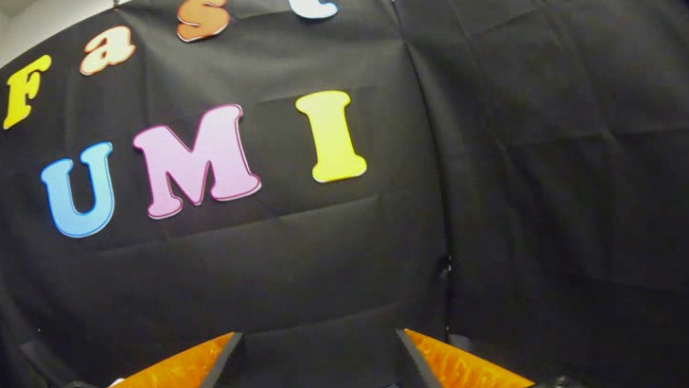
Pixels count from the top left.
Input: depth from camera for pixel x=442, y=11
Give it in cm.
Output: About 75.3 cm from the camera.
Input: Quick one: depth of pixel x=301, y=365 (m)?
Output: I'd say 0.937 m.
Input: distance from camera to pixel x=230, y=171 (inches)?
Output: It's about 34.2 in away.
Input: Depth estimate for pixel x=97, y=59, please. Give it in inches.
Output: I'd estimate 29.6 in.
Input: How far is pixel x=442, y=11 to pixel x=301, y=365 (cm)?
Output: roughly 146.5 cm
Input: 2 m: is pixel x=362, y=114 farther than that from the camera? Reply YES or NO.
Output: NO
